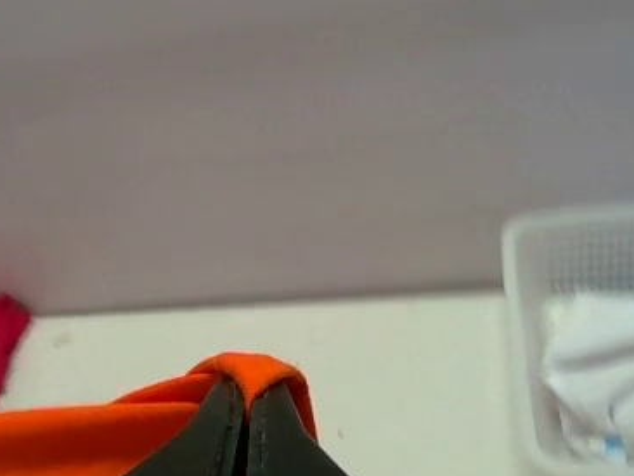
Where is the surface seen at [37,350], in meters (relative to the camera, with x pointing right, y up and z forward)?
(-0.407, -0.163, 0.954)

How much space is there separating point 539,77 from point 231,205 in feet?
1.227

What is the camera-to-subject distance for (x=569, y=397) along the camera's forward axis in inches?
24.42

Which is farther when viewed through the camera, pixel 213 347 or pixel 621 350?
pixel 213 347

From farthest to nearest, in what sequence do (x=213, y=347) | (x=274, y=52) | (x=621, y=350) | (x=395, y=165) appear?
1. (x=213, y=347)
2. (x=395, y=165)
3. (x=274, y=52)
4. (x=621, y=350)

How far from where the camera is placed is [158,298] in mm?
962

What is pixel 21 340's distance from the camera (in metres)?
0.982

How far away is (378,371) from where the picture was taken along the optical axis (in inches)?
30.83

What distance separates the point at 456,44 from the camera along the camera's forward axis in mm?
687

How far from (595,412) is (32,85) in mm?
688

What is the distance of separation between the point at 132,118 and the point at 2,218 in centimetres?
27.4

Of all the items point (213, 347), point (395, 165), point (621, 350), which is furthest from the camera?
point (213, 347)

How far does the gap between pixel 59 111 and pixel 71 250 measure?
8.48 inches

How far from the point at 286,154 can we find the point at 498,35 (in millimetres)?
254

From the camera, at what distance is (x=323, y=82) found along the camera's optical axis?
2.396ft

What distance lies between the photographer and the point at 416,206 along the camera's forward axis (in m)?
0.803

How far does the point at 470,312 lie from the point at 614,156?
0.768 feet

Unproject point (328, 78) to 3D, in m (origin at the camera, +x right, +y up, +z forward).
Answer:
(0.011, 0.164, 0.727)

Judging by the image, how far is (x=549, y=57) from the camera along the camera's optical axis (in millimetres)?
683

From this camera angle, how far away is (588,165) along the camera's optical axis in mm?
743

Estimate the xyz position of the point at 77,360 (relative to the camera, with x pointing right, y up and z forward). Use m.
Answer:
(-0.334, -0.171, 0.916)

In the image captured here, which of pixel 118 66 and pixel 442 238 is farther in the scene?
pixel 442 238

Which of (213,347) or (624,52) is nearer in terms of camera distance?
(624,52)
